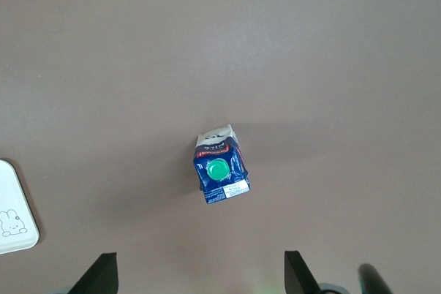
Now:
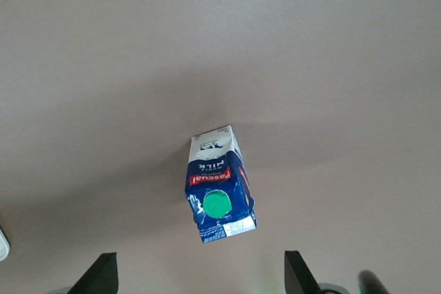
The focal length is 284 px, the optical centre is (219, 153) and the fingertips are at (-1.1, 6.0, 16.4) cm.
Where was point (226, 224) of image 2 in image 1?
[225, 186]
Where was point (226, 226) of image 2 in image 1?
[225, 188]
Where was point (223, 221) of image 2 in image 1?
[223, 184]
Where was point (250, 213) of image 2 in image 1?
[244, 178]
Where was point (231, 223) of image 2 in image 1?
[229, 185]
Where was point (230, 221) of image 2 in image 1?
[229, 183]
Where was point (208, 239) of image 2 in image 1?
[211, 200]
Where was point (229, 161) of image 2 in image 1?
[228, 142]
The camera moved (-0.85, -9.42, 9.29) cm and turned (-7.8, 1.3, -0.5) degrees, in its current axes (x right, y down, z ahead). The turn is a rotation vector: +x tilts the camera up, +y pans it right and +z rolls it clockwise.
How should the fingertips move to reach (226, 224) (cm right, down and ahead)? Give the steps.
Match in image 1: (225, 186)
Lens distortion: small
With the camera's turn undone = (225, 186) rotated by (7.8, -1.3, 0.5) degrees = (218, 147)
Disparity in y = 147 - 224 = -77 px
Pixels from centre = 147 - 153 = -6 px
Depth = (focal length · move down - pixels from centre · move ahead) / disparity = (284 · (-9.42) - (-6) · 9.29) / (-77) = (-2675.28 - (-55.74)) / (-77) = -2619.54 / (-77) = 34.0 cm
Right of the camera = (x - centre x) · depth / focal length = (226 - 219) · 34.0 / 284 = 0.8 cm
Down from the camera = (y - centre y) · depth / focal length = (224 - 153) · 34.0 / 284 = 8.5 cm
From the fingertips = (right, down, depth) - fingertips = (0.8, 8.5, 34.0) - (-1.1, 6.0, 16.4) = (1.9, 2.5, 17.6) cm
If I closed now, would that point be between the fingertips? no
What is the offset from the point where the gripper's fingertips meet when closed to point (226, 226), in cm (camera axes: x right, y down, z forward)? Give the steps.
Match in image 1: (225, 188)
Lens distortion: small
With the camera's turn undone = (225, 188) rotated by (7.8, -1.3, 0.5) degrees = (218, 149)
Disparity in y = 149 - 226 = -77 px
Pixels from centre = 149 - 153 = -4 px
Depth = (focal length · move down - pixels from centre · move ahead) / disparity = (284 · (-9.42) - (-4) · 9.29) / (-77) = (-2675.28 - (-37.16)) / (-77) = -2638.12 / (-77) = 34.3 cm
Right of the camera = (x - centre x) · depth / focal length = (226 - 219) · 34.3 / 284 = 0.8 cm
Down from the camera = (y - centre y) · depth / focal length = (226 - 153) · 34.3 / 284 = 8.8 cm
From the fingertips = (right, down, depth) - fingertips = (0.8, 8.8, 34.3) - (-1.1, 6.0, 16.4) = (1.9, 2.8, 17.9) cm
If I closed now, would that point be between the fingertips? no
